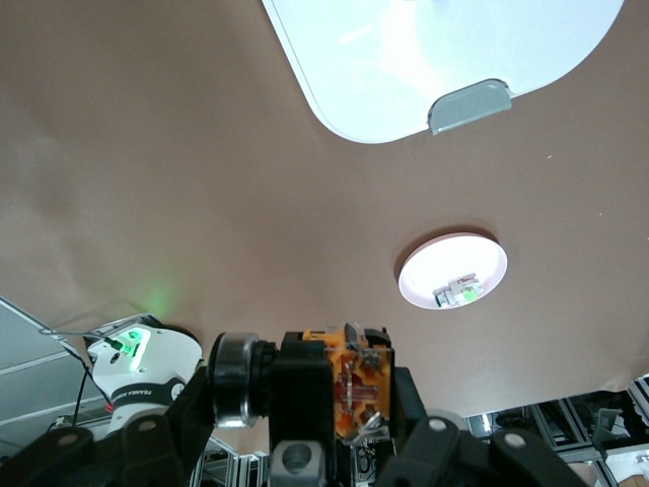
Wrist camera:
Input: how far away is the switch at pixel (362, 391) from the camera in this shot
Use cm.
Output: 13.7 cm
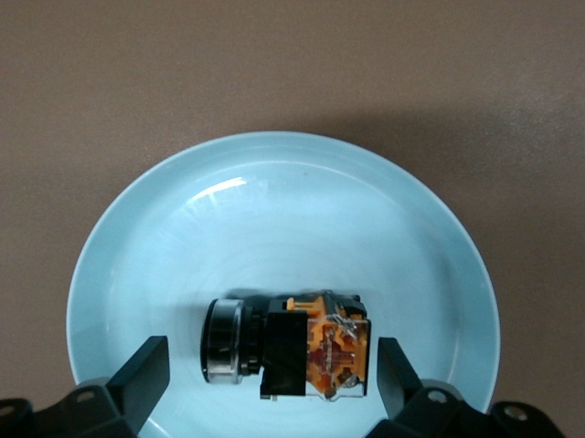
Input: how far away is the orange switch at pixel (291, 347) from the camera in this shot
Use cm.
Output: 13.8 cm
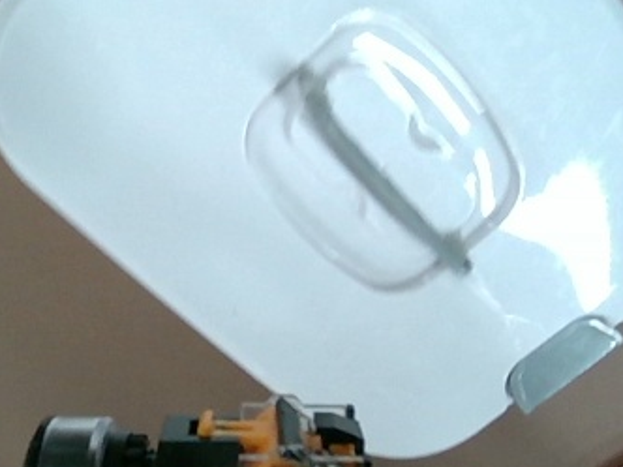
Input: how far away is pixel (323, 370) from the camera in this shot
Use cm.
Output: 37.5 cm
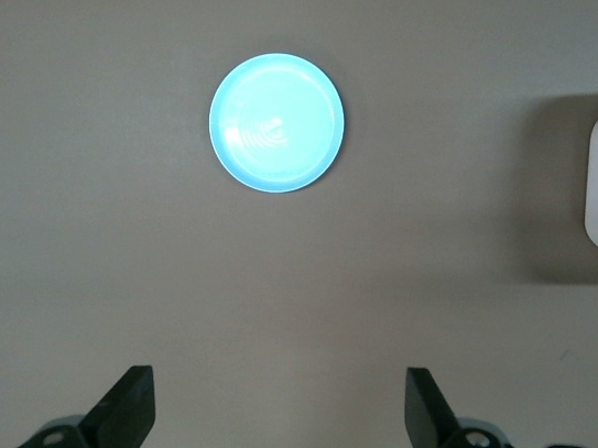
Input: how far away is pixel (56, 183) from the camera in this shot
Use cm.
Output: 64.2 cm
